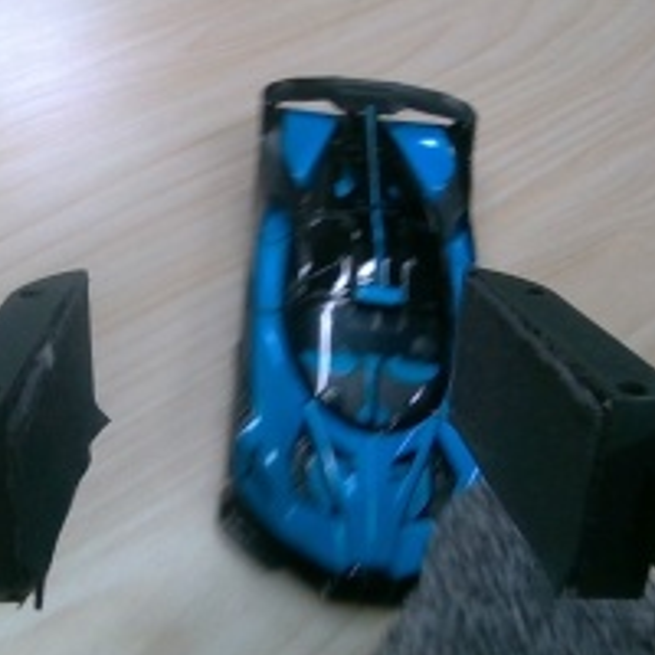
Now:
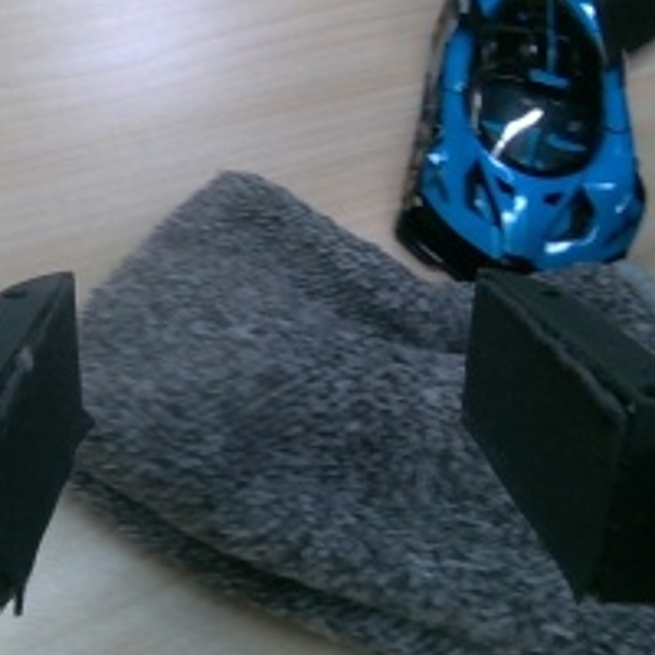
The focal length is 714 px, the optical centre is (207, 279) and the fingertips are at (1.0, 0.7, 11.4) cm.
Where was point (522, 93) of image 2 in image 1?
[348, 313]
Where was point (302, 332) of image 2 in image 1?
out of view
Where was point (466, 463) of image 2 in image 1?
out of view
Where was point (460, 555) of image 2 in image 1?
out of view
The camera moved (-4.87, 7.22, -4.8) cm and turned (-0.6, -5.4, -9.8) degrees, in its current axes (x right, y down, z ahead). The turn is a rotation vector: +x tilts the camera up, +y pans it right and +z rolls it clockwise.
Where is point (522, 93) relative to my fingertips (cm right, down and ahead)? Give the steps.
Match in image 1: (348, 313)
Lens distortion: small
Corrected for the turn = (348, 313) rotated by (0.6, 5.4, 9.8) degrees = (412, 336)
Disparity in y = 336 - 93 = 243 px
Pixels from centre = 336 - 279 = 57 px
Depth = (focal length * move down - pixels from centre * move ahead) / disparity = (714 * 7.22 - 57 * (-4.8)) / 243 = (5155.08 - (-273.6)) / 243 = 5428.68 / 243 = 22.3 cm
Right of the camera = (x - centre x) * depth / focal length = (522 - 207) * 22.3 / 714 = 9.8 cm
Down from the camera = (y - centre y) * depth / focal length = (93 - 279) * 22.3 / 714 = -5.8 cm
Offset = (right, down, depth) - fingertips = (9.8, -5.8, 22.3) - (1.0, 0.7, 11.4) = (8.8, -6.5, 10.9) cm
Between the fingers? no
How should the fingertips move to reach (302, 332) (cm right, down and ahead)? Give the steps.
Match in image 1: out of view, so can't triangulate
Estimated depth: about 18.2 cm
Right of the camera = (x - centre x) * depth / focal length = (302 - 207) * 18.2 / 714 = 2.4 cm
Down from the camera = (y - centre y) * depth / focal length = (332 - 279) * 18.2 / 714 = 1.4 cm
Offset = (right, down, depth) - fingertips = (2.4, 1.4, 18.2) - (1.0, 0.7, 11.4) = (1.4, 0.7, 6.8) cm
Between the fingers? no
